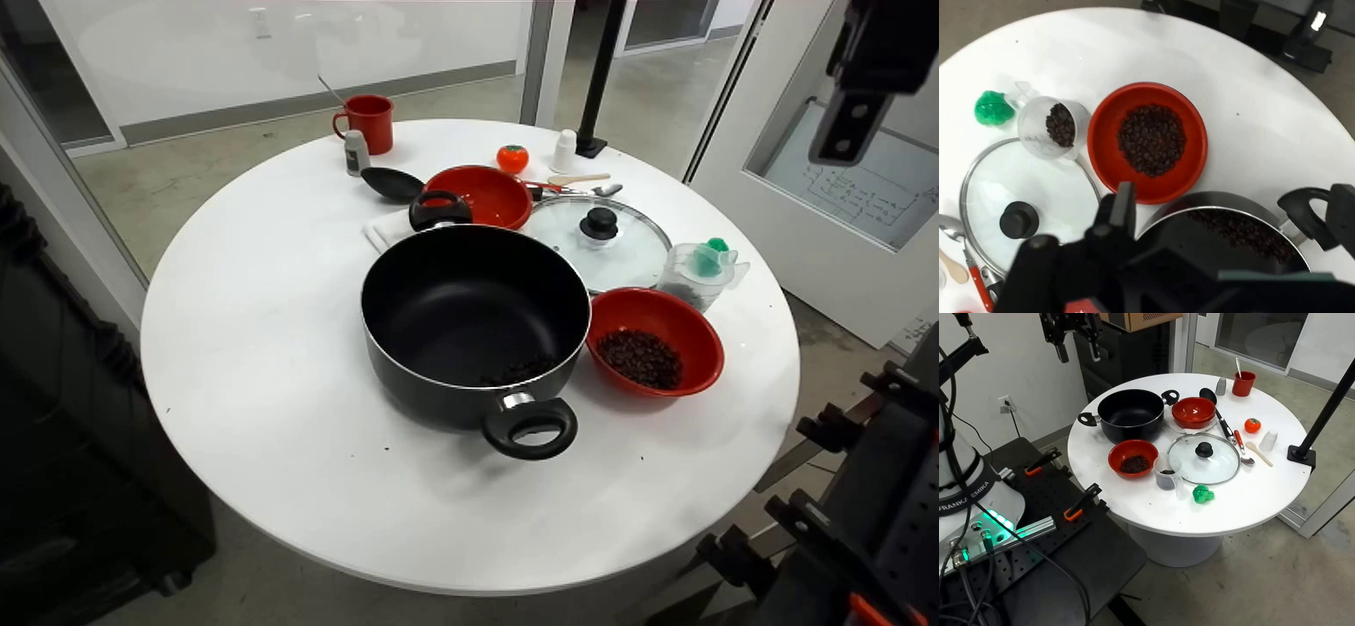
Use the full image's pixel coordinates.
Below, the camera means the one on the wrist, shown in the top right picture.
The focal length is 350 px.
depth of the spot at 997,206: 0.591m
the red bowl seen at 1106,145 depth (from camera): 0.472m
lens-to-spot at 1073,169 distance: 0.551m
